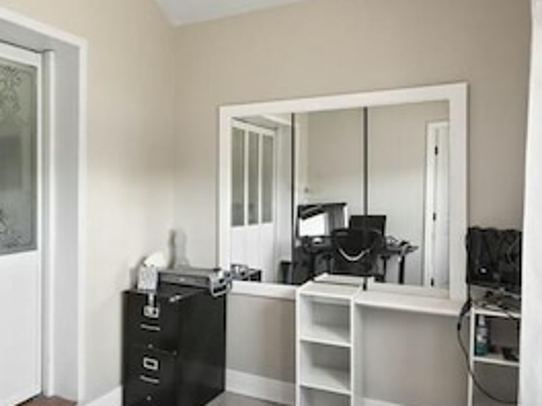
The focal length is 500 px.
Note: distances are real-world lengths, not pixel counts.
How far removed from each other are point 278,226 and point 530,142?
172 centimetres

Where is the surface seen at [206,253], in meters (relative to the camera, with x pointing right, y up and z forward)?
(-0.51, -0.38, 3.69)

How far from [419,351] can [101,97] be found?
2439mm

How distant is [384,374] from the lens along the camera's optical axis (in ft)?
10.8

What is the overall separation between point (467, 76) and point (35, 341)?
2.92 meters

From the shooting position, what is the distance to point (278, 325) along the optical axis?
3509mm

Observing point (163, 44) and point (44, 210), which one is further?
point (163, 44)

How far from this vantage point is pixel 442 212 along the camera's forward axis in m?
3.24

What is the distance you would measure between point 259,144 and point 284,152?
0.19 meters

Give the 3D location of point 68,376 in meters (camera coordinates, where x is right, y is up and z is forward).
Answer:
(-1.23, -1.06, 2.79)

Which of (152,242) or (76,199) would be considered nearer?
(76,199)

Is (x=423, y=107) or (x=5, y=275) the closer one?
(x=5, y=275)

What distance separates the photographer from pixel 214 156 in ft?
12.0

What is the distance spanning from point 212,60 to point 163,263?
151 cm

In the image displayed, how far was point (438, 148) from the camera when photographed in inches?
128

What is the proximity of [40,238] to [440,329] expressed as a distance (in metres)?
2.41

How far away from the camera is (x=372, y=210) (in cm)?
338

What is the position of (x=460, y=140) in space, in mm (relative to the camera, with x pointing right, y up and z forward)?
(977, 335, 3168)

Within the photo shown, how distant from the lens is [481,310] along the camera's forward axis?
2.77m

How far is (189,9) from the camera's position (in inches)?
141

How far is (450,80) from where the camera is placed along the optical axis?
3215 millimetres
